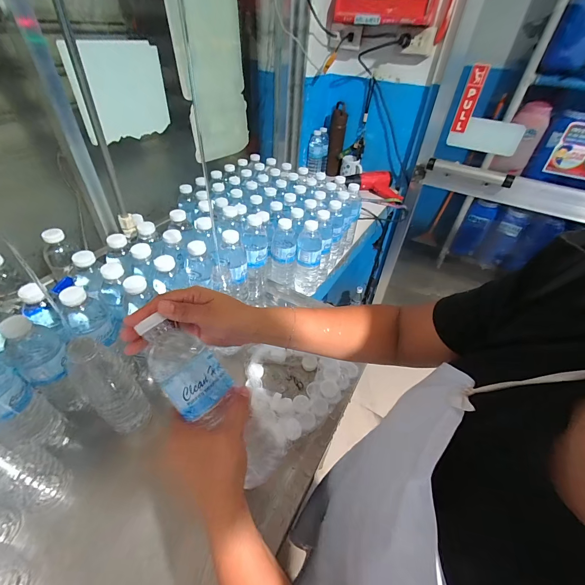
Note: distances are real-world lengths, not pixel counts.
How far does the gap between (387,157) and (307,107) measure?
1.353ft

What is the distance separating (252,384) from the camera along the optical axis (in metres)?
0.554

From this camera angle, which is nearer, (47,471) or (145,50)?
(47,471)

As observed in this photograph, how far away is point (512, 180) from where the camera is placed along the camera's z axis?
102.3cm

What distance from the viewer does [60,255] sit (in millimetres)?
551

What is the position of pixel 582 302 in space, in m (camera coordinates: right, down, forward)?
(0.205, 0.007, 0.210)

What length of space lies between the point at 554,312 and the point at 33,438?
663mm

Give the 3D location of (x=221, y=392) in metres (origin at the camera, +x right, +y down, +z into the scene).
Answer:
(-0.073, 0.103, 0.305)

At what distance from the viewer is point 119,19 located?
28.78 inches

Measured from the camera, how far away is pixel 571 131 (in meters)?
0.935

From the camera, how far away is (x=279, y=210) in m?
0.742

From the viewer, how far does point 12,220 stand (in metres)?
0.713

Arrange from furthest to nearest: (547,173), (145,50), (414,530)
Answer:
(547,173) → (145,50) → (414,530)

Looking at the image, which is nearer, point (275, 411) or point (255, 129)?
point (275, 411)

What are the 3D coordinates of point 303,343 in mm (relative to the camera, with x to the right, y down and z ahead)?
(14, 66, 385)

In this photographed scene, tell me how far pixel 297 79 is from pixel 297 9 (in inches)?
8.16

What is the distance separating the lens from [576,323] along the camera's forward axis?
0.669 ft

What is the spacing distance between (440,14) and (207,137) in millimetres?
823

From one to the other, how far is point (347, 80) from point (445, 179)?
55.4 centimetres

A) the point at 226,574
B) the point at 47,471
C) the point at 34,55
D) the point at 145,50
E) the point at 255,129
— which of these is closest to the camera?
the point at 226,574

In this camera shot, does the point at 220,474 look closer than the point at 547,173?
Yes

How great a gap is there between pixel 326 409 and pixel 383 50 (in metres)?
1.148

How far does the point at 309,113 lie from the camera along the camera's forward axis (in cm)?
123.0
